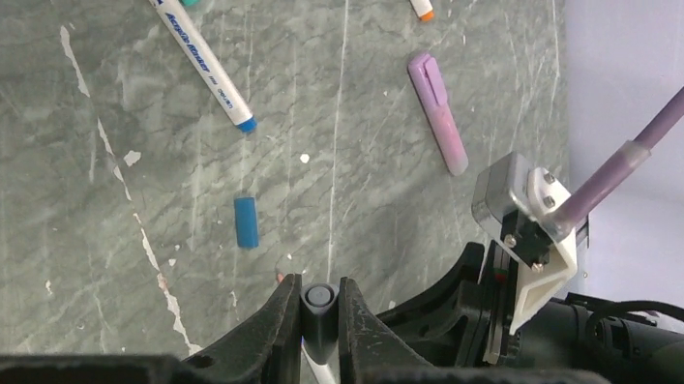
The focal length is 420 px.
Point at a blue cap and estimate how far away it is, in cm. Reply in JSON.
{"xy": [244, 203], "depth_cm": 25.4}
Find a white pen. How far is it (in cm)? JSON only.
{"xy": [190, 39], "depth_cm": 21.7}
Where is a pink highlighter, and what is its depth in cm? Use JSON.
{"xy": [423, 70], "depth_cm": 34.3}
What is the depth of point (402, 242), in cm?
37.5
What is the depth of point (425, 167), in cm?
38.3
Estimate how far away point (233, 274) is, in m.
0.263
